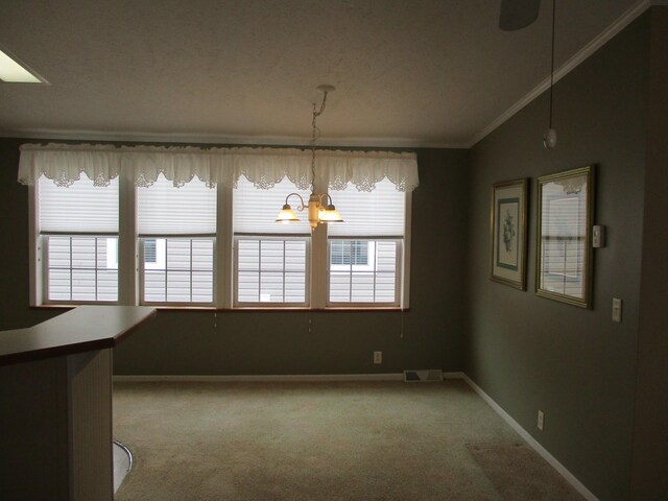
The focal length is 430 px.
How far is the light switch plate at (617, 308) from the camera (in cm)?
219.9
